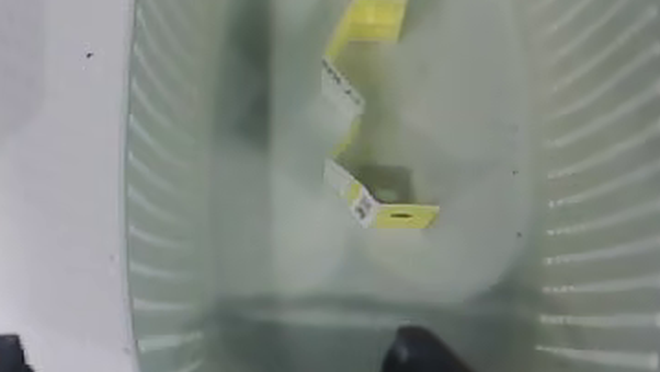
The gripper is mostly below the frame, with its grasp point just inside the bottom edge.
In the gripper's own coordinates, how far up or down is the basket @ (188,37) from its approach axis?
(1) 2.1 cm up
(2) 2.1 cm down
2
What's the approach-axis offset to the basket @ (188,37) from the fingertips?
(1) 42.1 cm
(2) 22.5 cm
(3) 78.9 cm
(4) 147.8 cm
2
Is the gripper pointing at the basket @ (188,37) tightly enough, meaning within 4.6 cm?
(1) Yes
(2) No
1
